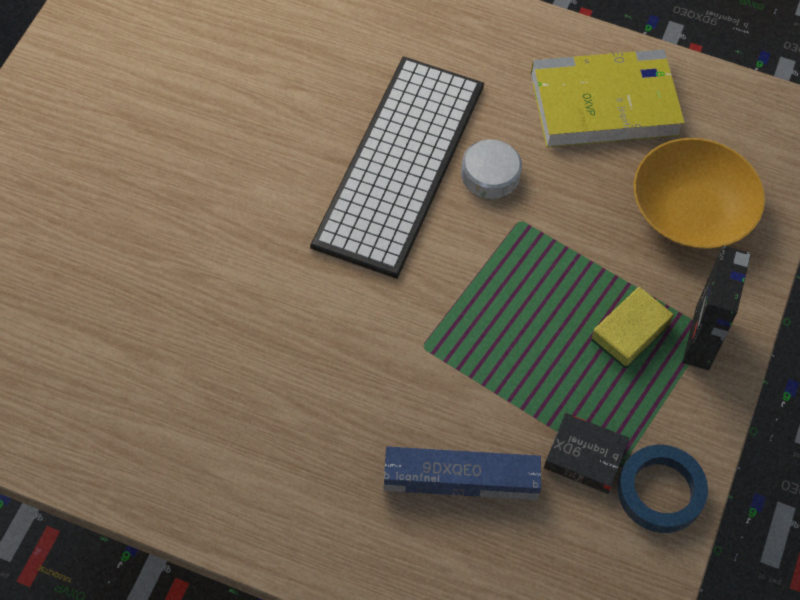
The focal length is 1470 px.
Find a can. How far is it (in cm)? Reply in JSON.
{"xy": [491, 168], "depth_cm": 207.1}
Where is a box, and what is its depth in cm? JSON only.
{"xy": [716, 307], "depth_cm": 182.8}
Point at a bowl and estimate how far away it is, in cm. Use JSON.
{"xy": [699, 193], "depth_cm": 210.0}
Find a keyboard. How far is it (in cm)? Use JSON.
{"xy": [398, 167], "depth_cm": 208.8}
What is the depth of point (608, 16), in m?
3.289
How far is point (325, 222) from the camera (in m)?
2.042
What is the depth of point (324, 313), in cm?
198.7
